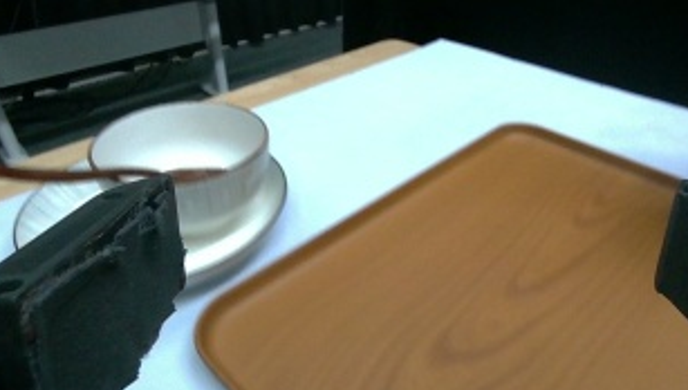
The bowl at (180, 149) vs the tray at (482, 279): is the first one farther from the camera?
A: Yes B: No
A
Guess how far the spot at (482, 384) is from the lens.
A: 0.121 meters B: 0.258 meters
B
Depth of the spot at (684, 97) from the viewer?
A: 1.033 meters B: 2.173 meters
A
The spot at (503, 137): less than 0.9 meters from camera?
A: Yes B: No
A
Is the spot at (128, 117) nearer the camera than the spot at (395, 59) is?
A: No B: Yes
B
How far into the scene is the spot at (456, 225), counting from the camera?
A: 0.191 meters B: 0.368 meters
B
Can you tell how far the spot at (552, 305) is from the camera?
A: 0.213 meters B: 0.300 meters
B
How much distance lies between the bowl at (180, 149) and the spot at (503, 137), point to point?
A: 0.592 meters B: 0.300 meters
B
